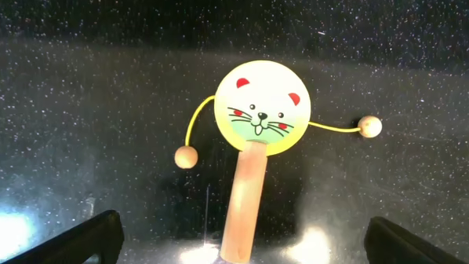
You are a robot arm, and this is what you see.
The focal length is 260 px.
### What are the components, in cm, of the vector that starts at the fingertips and ends at the wooden handle? Use camera axes x right, y down, z forward.
(0.3, -1.9, 2.6)

### If the gripper's fingertips are the origin and the axes are the camera's (x right, y down, z forward), what are the rattle's coordinates in cm?
(0.9, -5.1, 3.0)

